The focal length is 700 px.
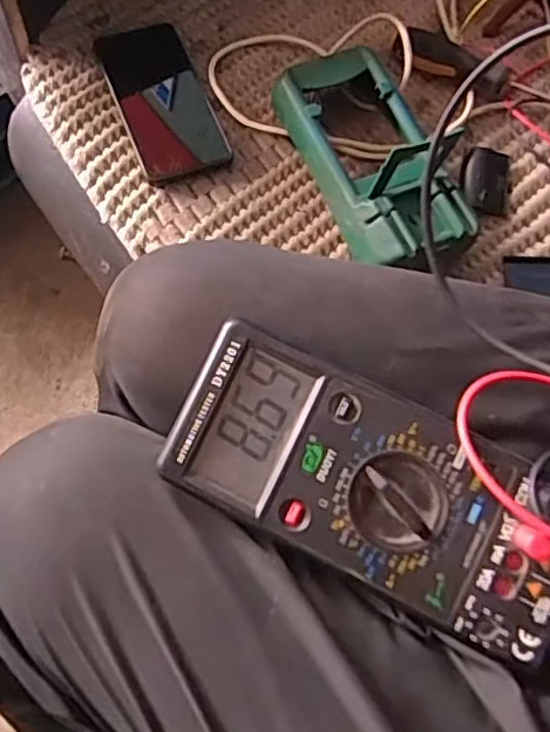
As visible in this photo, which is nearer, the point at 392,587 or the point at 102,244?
the point at 392,587

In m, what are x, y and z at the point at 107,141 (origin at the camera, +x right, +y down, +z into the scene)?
(-0.148, -0.199, 0.581)

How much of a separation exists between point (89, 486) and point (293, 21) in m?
0.513

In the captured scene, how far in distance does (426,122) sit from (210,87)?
0.660 feet

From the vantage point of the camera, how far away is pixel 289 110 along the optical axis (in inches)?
22.52

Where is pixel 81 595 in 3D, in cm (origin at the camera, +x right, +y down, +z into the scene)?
(-9.2, 10.4, 34.0)

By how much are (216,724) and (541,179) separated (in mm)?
503

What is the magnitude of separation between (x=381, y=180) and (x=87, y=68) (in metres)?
0.295

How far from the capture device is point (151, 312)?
385 millimetres

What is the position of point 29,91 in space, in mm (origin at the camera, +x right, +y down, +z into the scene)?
(-229, -255, 599)

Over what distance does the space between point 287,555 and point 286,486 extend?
3.4 cm

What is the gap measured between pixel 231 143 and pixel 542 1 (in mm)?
341

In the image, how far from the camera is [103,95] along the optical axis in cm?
59.1

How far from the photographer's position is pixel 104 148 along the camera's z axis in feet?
1.902

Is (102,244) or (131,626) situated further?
(102,244)

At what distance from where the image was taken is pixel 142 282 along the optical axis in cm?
39.9

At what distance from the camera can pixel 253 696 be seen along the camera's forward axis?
327 millimetres

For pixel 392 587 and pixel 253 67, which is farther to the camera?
pixel 253 67

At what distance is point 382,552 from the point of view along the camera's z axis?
1.139 feet

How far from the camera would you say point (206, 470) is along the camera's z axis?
349 mm

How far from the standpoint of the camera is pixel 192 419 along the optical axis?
34.3 cm
